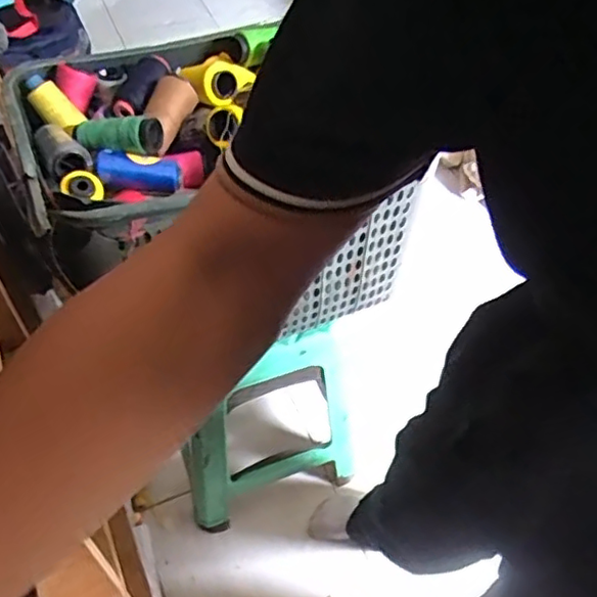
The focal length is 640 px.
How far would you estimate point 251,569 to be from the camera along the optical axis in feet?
4.079

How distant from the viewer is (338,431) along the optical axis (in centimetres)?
121.1

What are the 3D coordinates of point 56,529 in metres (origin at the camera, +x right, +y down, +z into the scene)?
(-0.093, 0.089, 0.245)

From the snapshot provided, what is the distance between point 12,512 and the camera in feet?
0.778

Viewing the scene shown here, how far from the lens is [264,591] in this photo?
4.015 ft

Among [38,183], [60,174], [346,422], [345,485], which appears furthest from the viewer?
[345,485]

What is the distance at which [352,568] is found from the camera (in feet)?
4.087

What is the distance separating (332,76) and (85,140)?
62.8 centimetres

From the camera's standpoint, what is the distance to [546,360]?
41.9cm

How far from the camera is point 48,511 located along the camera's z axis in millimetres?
244

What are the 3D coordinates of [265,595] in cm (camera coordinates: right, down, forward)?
(-6.4, 56.8, 121.9)

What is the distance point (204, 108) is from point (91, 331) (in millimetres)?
723

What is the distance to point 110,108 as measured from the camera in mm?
877

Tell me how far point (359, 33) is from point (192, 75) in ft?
2.273

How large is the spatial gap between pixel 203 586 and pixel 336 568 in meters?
0.258

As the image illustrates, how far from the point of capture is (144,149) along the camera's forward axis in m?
0.832

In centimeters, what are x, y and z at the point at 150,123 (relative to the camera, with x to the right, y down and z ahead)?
(-19.0, -22.5, 81.7)

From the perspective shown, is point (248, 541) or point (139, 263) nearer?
point (139, 263)

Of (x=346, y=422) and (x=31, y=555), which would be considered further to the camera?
(x=346, y=422)

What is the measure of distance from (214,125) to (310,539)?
84.0cm

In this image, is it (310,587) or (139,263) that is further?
(310,587)

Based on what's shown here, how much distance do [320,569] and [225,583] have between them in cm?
18.6

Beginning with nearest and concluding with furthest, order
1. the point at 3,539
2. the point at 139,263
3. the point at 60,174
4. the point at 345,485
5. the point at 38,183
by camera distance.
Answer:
the point at 3,539 → the point at 139,263 → the point at 38,183 → the point at 60,174 → the point at 345,485
